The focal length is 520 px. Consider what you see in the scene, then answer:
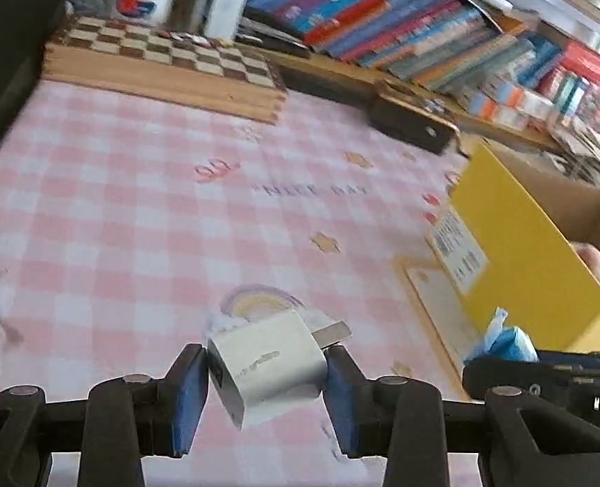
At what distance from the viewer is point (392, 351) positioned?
379mm

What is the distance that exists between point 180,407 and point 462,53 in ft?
2.948

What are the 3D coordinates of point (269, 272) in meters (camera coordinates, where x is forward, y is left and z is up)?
(0.398, 0.024, -0.023)

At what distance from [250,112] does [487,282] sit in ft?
1.103

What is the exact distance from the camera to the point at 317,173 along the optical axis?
22.15 inches

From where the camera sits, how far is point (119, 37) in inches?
22.31

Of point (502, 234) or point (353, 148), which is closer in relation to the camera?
point (502, 234)

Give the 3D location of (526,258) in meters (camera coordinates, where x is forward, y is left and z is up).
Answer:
(0.394, -0.184, -0.012)

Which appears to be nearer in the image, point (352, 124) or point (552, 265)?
point (552, 265)

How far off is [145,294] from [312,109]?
45.4 centimetres

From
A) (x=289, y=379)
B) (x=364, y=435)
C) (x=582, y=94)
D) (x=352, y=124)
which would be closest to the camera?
(x=364, y=435)

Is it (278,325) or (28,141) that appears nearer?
(278,325)

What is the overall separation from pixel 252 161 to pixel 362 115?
0.296m

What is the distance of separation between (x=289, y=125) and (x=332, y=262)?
0.858 feet

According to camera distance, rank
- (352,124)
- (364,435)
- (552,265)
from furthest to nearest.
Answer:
(352,124) > (552,265) > (364,435)

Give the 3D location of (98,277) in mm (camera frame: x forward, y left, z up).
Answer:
(331, 135, -23)

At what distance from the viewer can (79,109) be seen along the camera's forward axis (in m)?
0.494

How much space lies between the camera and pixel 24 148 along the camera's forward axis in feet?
1.347

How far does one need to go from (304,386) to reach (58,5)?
0.633 m

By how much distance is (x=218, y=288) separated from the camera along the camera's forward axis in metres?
0.365

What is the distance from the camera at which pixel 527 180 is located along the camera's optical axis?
1.658 feet

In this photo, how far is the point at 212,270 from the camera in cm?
37.9

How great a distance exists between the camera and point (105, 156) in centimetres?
44.3
